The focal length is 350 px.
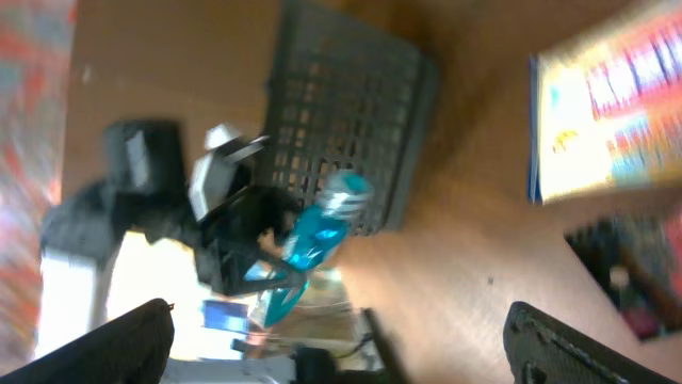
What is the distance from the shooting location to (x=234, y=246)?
0.274 metres

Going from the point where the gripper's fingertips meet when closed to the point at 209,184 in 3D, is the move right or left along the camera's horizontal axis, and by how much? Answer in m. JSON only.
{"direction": "left", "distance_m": 0.107}

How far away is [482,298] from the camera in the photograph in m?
0.383

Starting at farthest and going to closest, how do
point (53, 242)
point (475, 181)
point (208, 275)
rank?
point (475, 181), point (53, 242), point (208, 275)

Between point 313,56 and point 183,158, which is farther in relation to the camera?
point 313,56

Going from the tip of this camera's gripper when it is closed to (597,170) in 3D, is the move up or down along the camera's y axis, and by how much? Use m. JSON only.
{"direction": "up", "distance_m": 0.050}

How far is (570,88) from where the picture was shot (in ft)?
0.895

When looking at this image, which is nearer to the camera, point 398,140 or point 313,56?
point 313,56

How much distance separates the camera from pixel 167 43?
883 millimetres

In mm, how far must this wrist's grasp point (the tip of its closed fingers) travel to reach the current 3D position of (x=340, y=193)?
163

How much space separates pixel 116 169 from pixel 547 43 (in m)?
0.438

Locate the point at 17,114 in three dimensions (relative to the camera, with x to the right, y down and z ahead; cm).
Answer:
(-114.2, -27.1, 122.2)

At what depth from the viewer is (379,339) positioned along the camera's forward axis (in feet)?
2.074

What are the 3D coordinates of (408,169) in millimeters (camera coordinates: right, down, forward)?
(126, -39, 620)

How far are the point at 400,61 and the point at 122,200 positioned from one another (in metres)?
0.446

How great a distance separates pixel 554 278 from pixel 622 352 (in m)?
0.071

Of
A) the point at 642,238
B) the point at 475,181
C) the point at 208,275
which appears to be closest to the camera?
the point at 642,238

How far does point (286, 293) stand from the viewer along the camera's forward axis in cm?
29.2

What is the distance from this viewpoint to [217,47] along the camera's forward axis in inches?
35.90

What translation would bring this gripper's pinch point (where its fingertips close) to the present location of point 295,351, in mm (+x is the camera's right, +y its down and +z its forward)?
(-62, 201, 412)

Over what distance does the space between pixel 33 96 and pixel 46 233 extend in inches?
49.71

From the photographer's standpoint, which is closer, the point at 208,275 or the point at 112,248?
the point at 208,275

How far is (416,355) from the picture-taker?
49.9 centimetres

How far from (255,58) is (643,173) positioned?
0.902 m

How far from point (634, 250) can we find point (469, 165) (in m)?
0.237

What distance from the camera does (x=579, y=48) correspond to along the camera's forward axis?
0.873 feet

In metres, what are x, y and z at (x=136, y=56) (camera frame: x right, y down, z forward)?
(-0.513, -0.343, 0.874)
